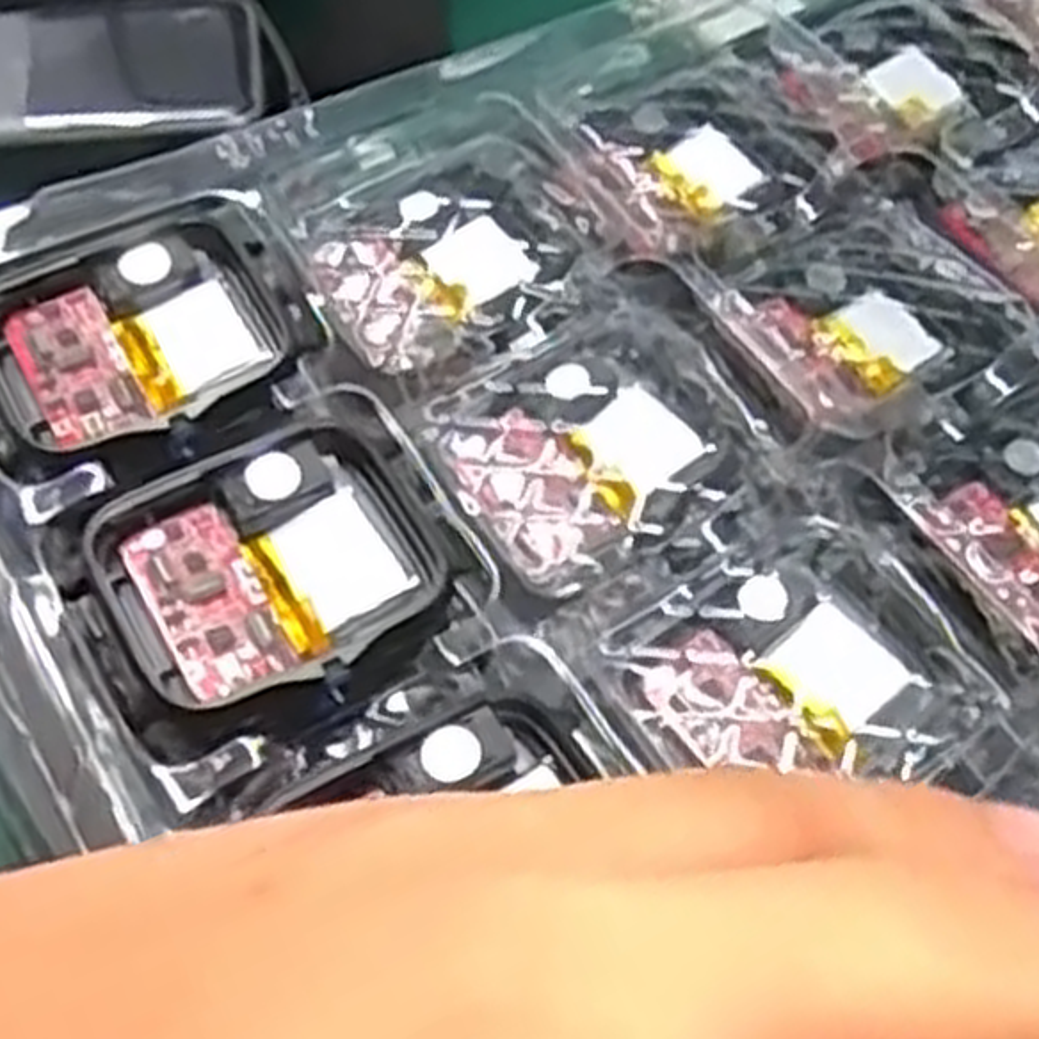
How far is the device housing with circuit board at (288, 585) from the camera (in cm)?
19.5
